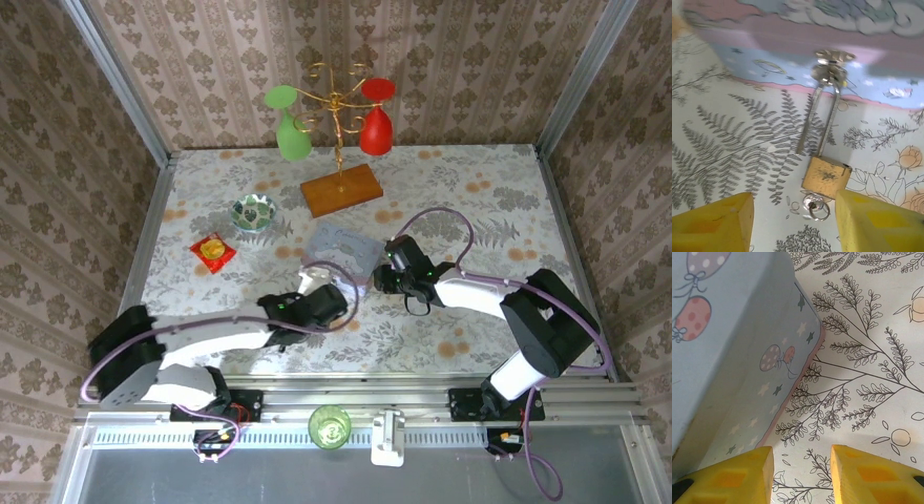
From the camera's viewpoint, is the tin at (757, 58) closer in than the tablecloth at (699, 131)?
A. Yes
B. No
A
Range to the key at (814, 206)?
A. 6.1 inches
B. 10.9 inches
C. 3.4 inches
A
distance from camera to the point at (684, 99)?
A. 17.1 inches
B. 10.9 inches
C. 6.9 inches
C
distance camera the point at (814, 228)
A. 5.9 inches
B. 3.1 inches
A
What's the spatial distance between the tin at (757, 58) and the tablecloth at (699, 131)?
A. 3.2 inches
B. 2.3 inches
A
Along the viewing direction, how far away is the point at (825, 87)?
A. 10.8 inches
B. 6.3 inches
B
